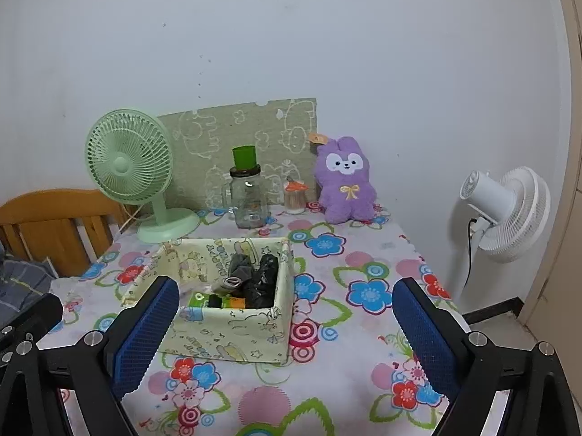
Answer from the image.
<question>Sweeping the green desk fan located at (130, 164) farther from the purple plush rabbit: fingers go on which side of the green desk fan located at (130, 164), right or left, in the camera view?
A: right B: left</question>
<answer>A</answer>
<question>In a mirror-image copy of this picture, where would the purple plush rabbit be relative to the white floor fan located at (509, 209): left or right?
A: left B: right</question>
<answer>B</answer>
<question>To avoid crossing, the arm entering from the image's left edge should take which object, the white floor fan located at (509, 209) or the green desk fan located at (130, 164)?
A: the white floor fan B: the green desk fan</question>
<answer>B</answer>
